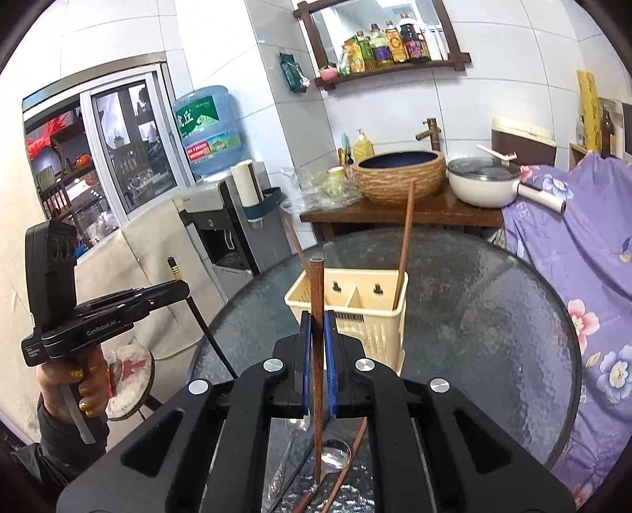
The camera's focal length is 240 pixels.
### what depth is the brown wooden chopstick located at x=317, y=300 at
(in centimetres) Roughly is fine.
12

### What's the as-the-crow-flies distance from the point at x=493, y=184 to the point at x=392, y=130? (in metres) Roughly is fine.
0.64

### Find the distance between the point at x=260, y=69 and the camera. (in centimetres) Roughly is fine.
77

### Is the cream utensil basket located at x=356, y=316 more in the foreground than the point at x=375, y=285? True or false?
true

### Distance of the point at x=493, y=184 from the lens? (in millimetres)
581

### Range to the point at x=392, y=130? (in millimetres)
1051

